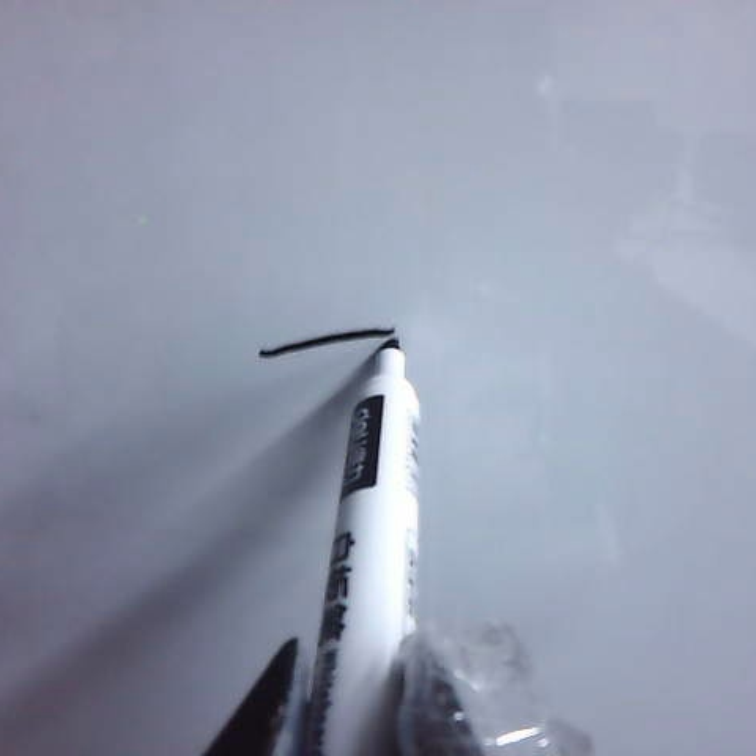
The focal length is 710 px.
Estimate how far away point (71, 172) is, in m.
0.171
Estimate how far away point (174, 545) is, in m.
0.200
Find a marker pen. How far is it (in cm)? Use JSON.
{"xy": [367, 618], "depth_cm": 10.6}
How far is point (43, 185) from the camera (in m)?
0.172
